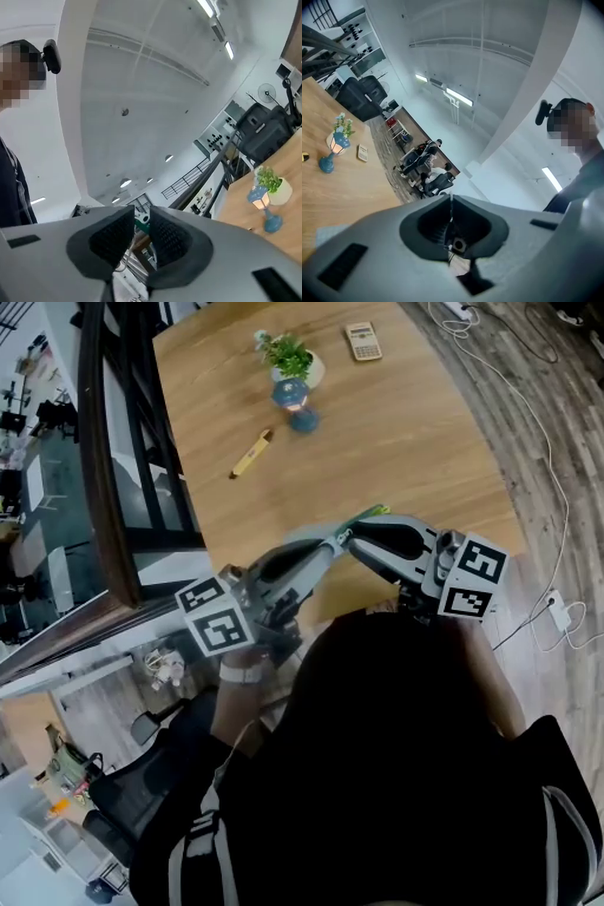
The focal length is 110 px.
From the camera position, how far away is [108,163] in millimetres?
4198

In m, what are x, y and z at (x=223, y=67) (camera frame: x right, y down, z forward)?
(3.356, -3.740, 3.758)

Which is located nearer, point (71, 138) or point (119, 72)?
point (71, 138)

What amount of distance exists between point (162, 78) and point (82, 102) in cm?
230.3

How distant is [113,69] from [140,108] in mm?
1466

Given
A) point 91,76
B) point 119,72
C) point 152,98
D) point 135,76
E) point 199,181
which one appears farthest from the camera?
point 152,98

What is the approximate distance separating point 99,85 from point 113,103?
2.049 feet

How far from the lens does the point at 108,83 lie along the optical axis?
2.163m

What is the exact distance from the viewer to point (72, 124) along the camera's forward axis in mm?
987

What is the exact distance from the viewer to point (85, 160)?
3.397m

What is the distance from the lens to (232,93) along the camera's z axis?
12.917 feet

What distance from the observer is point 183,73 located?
10.253 feet

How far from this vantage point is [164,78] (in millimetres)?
2919

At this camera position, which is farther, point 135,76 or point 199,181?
point 135,76

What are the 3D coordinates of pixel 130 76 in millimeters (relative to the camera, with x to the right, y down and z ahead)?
(-472, -1834, 2342)

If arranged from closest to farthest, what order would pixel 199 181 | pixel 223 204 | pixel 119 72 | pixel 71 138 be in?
pixel 223 204 → pixel 199 181 → pixel 71 138 → pixel 119 72

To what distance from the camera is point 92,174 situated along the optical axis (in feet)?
13.474

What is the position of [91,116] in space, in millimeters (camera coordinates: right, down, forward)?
(-1527, -882, 2486)

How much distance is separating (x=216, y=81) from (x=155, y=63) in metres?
3.610

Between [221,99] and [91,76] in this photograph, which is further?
[221,99]

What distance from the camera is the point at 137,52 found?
178.8 cm

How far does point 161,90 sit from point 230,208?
3470 mm

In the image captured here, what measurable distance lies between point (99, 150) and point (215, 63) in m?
5.671
